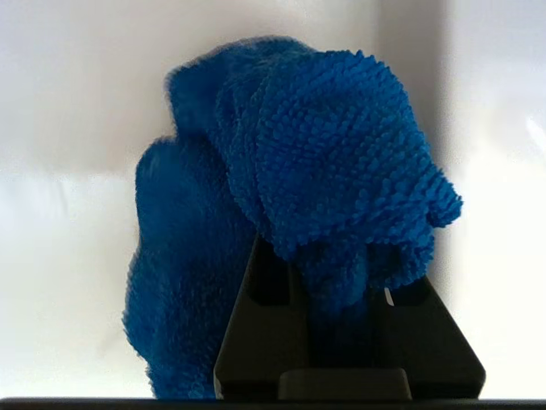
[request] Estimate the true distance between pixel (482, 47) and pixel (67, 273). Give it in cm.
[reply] Around 22.5 centimeters, point to point.
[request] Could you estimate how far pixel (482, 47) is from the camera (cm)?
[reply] Depth: 17.1 centimeters.
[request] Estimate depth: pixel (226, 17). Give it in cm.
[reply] Estimated at 19.5 centimeters.
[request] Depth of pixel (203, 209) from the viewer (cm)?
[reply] Its depth is about 13.1 centimeters.
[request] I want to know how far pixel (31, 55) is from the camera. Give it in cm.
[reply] Around 17.5 centimeters.
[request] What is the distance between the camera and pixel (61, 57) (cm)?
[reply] That's 17.8 centimeters.
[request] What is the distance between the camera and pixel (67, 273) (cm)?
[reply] Around 18.0 centimeters.
